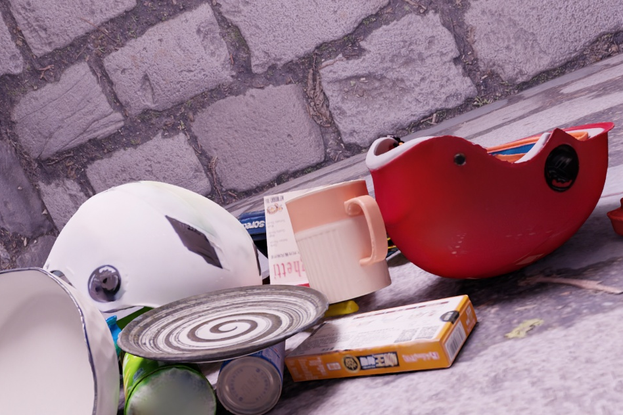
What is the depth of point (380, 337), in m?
0.50
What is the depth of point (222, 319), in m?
0.51
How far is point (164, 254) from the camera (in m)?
0.65
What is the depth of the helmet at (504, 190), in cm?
58.5
